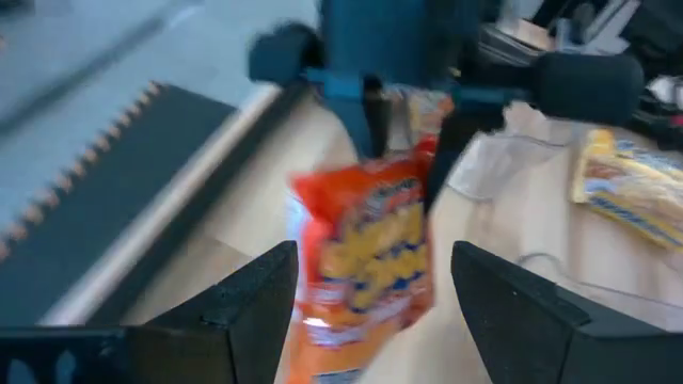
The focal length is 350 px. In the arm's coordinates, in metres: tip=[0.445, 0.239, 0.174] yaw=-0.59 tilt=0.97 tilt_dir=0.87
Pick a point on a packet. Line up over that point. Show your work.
Packet: pixel (368, 256)
Spot straight below the gripper: (342, 315)
Offset right in the image ≈ 0.010 m
Offset up in the image ≈ 0.023 m
Image right, in the arm's axes = (cos(yaw), sin(yaw)) = (cos(-0.59), sin(-0.59)) = (0.831, -0.556)
Image up, in the arm's axes = (-sin(yaw), cos(yaw)) = (0.556, 0.831)
Move = offset right × image right + offset up × image up = 0.010 × (0.831, -0.556) + 0.023 × (0.556, 0.831) = (0.021, 0.014) m
New position = tip + move = (0.445, 0.239) + (0.021, 0.014) = (0.466, 0.253) m
Length of the move = √(0.021² + 0.014²) = 0.025 m
Lined up before the move (within 0.02 m)? 0.025 ≥ 0.02, so no
